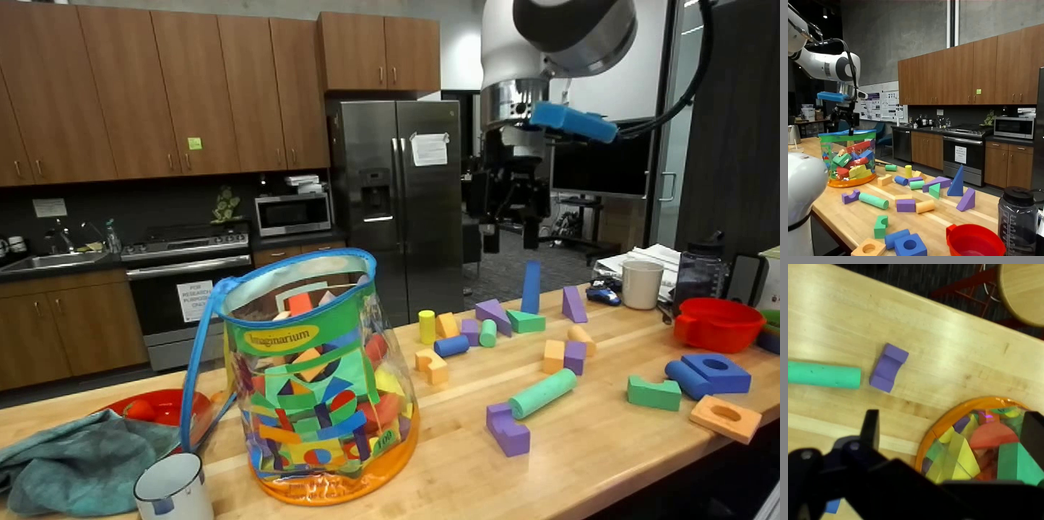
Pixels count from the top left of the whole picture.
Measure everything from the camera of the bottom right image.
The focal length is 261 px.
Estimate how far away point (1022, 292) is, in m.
0.79
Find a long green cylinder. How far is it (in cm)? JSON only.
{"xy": [810, 373], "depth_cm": 41.7}
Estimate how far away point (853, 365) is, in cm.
45.9
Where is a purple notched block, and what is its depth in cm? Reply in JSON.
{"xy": [888, 368], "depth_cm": 44.0}
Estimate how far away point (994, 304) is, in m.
1.47
